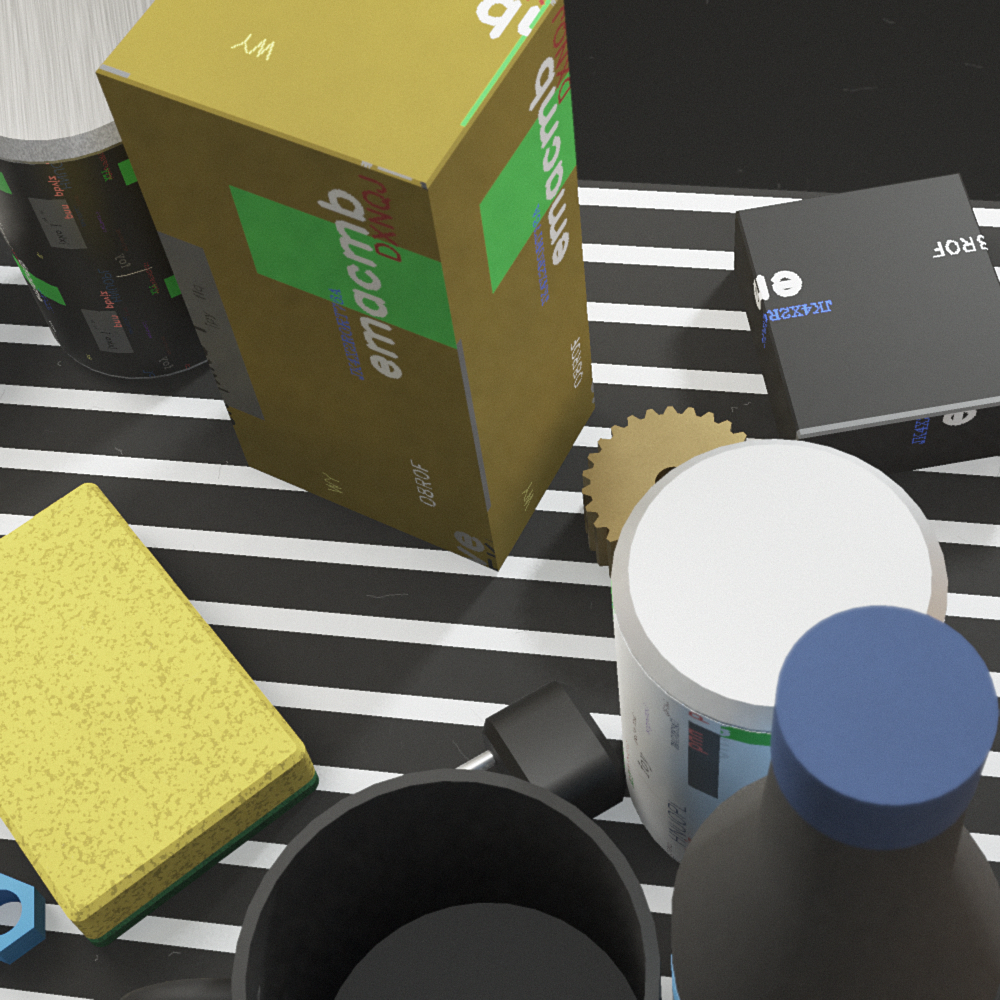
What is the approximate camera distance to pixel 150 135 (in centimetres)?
41.9

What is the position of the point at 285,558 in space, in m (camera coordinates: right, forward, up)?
(-0.064, 0.534, -0.018)

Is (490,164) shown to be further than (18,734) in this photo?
No

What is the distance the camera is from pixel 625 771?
0.478 metres

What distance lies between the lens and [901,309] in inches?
20.70

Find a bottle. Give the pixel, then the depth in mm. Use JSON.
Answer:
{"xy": [852, 830], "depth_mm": 247}

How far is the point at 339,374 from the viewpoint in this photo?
18.55 inches

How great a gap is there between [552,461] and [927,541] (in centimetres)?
16.0

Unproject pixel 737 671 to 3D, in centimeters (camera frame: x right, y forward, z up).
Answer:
(5.1, 38.1, -3.7)

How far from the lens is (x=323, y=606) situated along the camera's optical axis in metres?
0.525

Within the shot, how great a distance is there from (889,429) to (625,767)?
125mm

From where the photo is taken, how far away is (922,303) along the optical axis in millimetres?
526

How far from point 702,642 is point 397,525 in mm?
166

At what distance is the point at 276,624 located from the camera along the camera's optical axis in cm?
52.3

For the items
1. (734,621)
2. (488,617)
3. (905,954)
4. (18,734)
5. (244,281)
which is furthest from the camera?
(488,617)

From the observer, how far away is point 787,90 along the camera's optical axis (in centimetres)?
159.0

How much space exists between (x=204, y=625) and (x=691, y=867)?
0.213m

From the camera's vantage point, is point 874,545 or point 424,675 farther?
point 424,675
